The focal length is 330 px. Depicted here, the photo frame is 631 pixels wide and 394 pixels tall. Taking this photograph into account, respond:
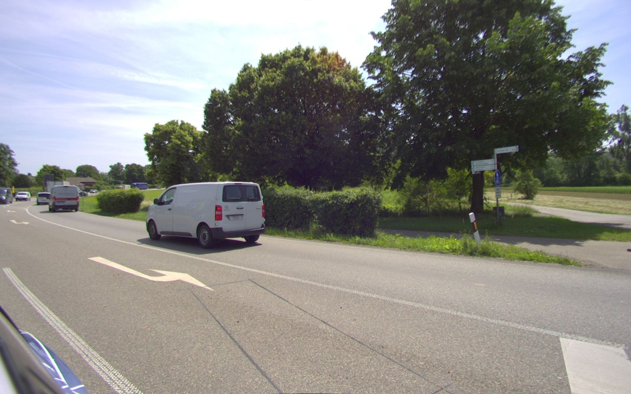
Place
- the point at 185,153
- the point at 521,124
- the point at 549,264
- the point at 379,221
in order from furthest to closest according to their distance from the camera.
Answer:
the point at 185,153, the point at 521,124, the point at 379,221, the point at 549,264

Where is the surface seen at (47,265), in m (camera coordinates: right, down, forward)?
(-5.99, 1.54, 7.46)

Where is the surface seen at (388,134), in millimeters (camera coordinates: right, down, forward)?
(4095, -3105, 17115)

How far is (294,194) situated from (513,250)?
24.8 feet

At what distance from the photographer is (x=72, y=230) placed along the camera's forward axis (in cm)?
1524

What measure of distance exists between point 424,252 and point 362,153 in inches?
378

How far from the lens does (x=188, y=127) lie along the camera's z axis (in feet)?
111

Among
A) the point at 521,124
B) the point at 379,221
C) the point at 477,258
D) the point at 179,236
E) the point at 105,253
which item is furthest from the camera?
the point at 521,124

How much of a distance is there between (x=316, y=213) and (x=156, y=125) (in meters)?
27.4

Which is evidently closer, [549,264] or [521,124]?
[549,264]

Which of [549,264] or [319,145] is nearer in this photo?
[549,264]

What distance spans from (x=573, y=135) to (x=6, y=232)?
25271mm

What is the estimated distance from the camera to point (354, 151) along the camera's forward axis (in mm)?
20137

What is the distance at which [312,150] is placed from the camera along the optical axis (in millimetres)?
15704

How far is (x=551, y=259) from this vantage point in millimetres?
7068

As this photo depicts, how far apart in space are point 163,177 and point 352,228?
996 inches

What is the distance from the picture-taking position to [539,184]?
46.2m

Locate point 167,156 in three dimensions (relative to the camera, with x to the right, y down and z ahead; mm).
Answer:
(-14490, -3914, 33070)

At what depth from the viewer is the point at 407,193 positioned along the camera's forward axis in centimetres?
2423

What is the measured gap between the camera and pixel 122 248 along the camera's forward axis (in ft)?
32.2

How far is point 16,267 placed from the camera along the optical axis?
24.1 feet

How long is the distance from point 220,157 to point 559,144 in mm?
16192

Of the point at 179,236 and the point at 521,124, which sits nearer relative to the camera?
the point at 179,236
